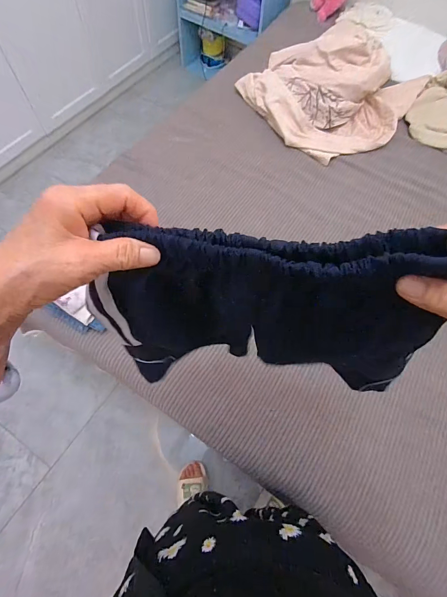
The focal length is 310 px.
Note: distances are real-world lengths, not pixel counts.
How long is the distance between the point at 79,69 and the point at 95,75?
0.099 m

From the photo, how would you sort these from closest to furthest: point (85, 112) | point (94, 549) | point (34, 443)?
point (94, 549)
point (34, 443)
point (85, 112)

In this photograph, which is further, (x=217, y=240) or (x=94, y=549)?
(x=94, y=549)

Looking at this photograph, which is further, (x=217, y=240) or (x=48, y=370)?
(x=48, y=370)

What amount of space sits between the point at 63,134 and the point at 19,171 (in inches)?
12.39

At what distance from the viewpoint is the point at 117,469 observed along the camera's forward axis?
1.136 metres

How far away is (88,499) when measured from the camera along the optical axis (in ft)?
3.557

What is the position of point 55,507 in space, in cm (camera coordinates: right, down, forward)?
(-57.5, 71.5, 106.5)

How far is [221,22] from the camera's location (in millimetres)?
1817

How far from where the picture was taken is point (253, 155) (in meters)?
1.125

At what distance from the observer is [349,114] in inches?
45.22

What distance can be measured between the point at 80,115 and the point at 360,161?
5.080 feet

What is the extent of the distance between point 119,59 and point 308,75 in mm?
1325

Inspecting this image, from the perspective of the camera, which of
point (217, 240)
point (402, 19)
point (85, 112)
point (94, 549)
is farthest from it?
point (85, 112)

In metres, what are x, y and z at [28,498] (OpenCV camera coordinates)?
(-0.665, 0.683, 1.063)

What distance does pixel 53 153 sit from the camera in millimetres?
1744

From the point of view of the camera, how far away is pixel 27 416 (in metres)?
1.148

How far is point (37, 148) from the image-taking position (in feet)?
5.513

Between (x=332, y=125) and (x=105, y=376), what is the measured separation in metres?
1.293

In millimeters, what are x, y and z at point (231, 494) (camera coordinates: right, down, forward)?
(29, 685, 1089)

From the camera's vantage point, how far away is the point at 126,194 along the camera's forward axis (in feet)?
0.700

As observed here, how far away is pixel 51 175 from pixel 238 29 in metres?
1.377
